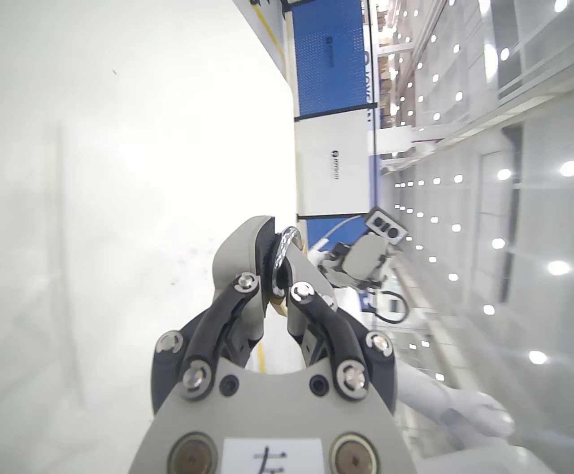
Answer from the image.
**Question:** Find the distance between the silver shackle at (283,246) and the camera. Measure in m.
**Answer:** 0.112 m

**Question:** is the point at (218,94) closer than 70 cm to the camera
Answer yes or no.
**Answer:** yes

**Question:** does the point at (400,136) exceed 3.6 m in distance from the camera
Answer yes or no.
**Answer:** yes

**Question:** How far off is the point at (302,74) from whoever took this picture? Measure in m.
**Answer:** 2.806 m

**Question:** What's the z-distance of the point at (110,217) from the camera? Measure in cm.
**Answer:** 16.0 cm

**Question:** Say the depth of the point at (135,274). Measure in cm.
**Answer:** 18.1 cm

